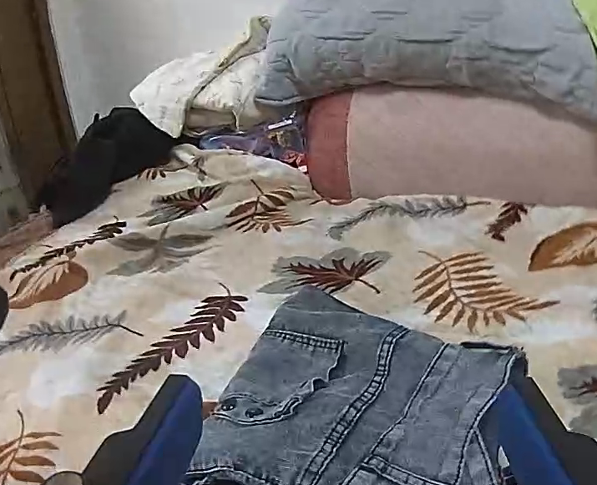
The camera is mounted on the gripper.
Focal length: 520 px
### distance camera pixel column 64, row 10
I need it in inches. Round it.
The z-distance from the camera to pixel column 64, row 10 is 51 in.

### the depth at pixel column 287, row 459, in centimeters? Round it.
The camera is separated from pixel column 287, row 459 by 32 cm.

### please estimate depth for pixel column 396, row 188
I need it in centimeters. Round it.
Measured from the camera, pixel column 396, row 188 is 83 cm away.

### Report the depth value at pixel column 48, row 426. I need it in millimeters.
In this image, the depth of pixel column 48, row 426 is roughly 445 mm.

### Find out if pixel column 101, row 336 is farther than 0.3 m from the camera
Yes.

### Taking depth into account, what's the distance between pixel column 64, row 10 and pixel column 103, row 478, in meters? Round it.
The distance separating pixel column 64, row 10 and pixel column 103, row 478 is roughly 1.57 m.

